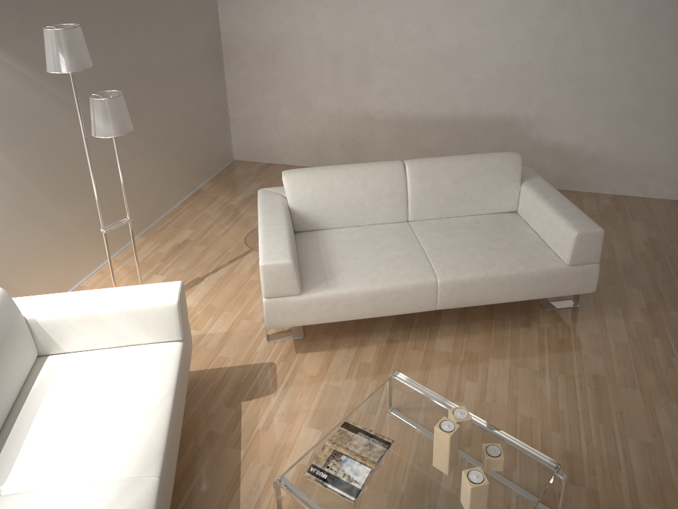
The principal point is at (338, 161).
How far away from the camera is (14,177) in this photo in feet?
10.2

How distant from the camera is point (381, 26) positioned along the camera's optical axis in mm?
4706

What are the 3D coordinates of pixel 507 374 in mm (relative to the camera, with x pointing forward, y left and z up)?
(2836, -824, -1038)

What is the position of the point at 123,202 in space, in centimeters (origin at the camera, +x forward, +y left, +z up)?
(403, 150, -28)

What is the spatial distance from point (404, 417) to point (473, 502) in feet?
1.52

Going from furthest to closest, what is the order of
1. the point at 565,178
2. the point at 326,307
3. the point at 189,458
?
the point at 565,178, the point at 326,307, the point at 189,458

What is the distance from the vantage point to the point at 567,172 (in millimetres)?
4700

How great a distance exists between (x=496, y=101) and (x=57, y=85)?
3.17 m

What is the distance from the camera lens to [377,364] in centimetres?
292

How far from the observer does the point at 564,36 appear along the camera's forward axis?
4.33m

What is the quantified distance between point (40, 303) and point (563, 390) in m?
2.40

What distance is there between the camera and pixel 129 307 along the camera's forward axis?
2.49 metres

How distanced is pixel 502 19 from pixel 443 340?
252cm

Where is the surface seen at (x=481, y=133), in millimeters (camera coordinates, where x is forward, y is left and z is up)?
(4790, -1179, 232)

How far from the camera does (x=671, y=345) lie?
2990mm

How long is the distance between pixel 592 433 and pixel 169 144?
3.41m

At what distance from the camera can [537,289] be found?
9.99 feet

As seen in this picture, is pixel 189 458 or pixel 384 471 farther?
pixel 189 458

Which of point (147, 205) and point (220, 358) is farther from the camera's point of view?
point (147, 205)

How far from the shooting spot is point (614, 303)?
10.9 feet

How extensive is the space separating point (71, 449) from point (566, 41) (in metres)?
3.99

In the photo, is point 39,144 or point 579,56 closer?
point 39,144

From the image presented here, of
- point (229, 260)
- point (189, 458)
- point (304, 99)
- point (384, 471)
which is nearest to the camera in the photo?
point (384, 471)
